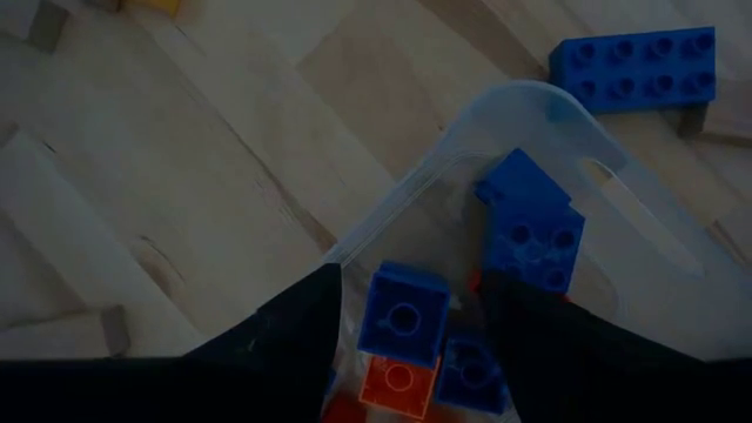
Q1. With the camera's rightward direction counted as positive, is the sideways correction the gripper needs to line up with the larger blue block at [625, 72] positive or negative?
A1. Positive

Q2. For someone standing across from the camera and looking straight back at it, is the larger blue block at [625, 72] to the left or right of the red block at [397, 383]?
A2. Left

